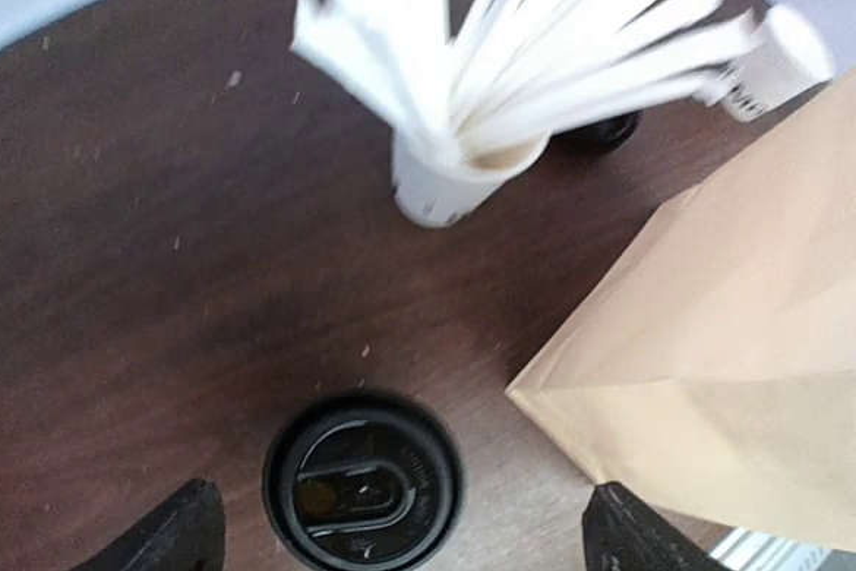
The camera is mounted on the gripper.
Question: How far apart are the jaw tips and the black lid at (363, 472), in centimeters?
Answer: 11.6

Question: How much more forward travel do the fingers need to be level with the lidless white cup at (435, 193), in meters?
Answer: 0.207

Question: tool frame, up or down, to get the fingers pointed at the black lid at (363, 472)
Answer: down

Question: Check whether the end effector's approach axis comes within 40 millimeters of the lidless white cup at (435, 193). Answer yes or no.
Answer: yes

